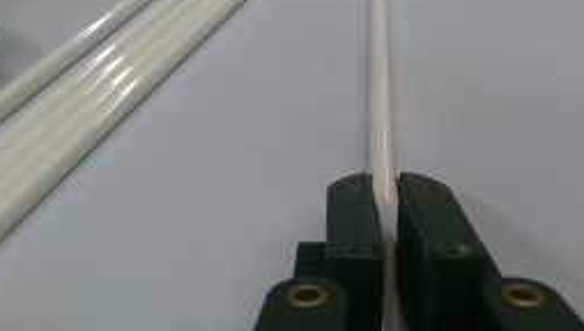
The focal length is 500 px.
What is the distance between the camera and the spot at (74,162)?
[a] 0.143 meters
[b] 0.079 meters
[a]
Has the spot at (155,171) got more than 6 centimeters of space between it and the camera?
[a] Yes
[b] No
[a]
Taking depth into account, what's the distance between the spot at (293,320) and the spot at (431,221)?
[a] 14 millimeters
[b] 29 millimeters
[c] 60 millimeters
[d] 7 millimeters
[b]
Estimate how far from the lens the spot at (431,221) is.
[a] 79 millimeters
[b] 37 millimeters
[a]
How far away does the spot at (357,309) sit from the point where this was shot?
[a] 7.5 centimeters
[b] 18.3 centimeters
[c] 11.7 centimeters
[a]
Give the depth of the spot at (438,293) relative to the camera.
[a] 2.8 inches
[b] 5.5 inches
[a]
